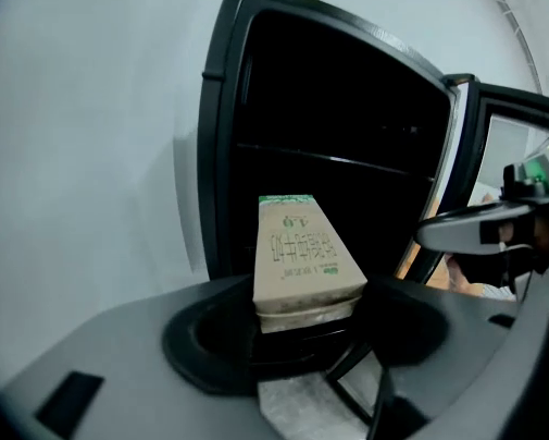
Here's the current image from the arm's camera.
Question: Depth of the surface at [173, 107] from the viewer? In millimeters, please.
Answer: 354 mm

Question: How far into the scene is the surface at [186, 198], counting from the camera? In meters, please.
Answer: 0.527 m

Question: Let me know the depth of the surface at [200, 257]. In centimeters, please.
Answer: 66.7 cm

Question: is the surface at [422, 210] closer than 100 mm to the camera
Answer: No

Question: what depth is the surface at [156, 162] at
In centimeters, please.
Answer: 41.7 cm

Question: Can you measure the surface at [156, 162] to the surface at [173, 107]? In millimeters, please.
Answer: 161 mm

